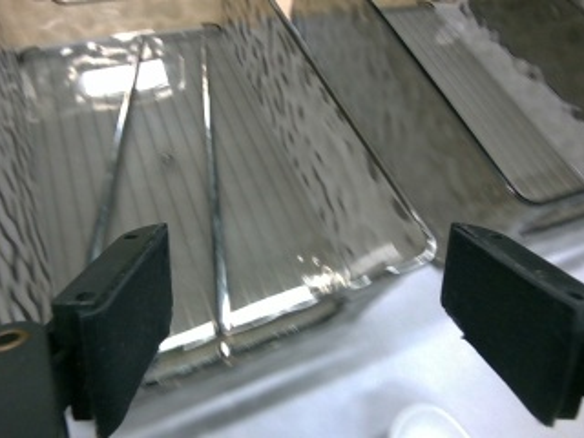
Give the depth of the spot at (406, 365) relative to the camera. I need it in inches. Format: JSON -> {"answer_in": 8.0}
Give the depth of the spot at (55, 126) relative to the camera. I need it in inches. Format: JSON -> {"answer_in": 9.6}
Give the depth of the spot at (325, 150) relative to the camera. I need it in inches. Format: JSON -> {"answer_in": 8.3}
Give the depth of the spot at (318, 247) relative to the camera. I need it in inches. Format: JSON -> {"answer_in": 9.1}
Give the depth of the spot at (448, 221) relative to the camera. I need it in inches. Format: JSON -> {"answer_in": 8.5}
